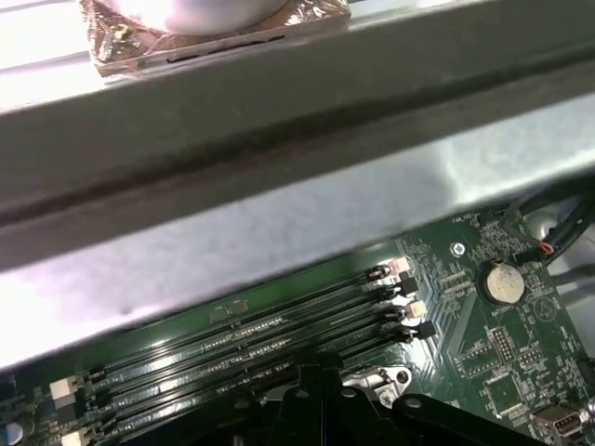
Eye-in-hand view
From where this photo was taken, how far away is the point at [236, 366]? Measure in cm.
17 centimetres
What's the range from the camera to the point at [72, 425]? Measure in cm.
14 centimetres
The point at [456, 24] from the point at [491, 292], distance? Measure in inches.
7 inches
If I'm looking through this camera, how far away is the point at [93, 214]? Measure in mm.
28 millimetres
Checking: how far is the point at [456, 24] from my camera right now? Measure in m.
0.03 metres
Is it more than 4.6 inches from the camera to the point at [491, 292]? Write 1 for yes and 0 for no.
1
